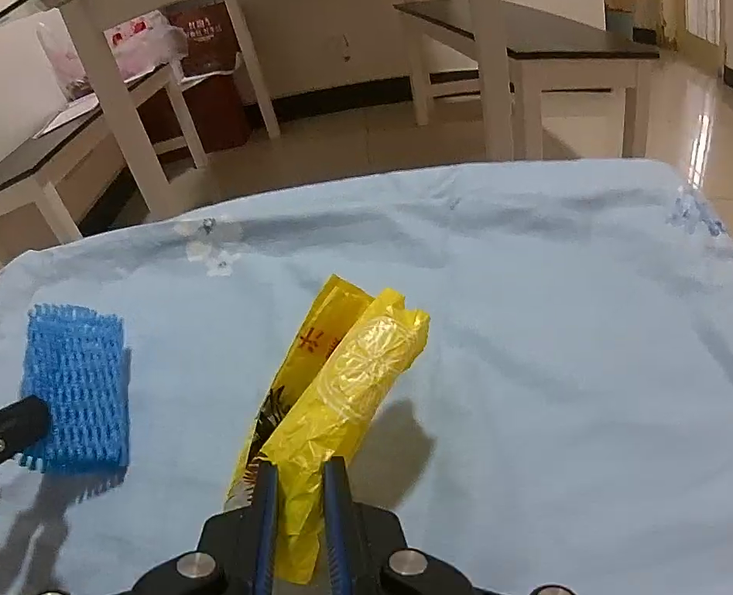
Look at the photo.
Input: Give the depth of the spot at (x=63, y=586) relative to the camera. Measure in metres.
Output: about 0.14 m
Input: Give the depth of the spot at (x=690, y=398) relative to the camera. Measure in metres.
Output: about 0.16 m
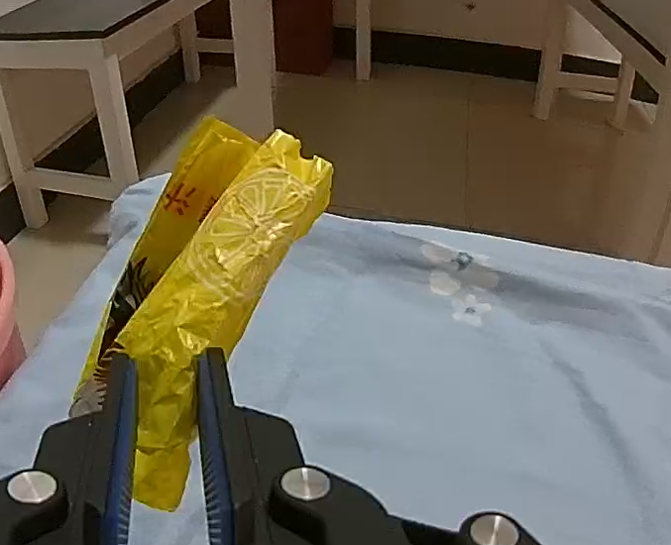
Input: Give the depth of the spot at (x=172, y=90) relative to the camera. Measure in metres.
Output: about 1.75 m
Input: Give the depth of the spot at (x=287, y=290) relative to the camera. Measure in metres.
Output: about 0.35 m
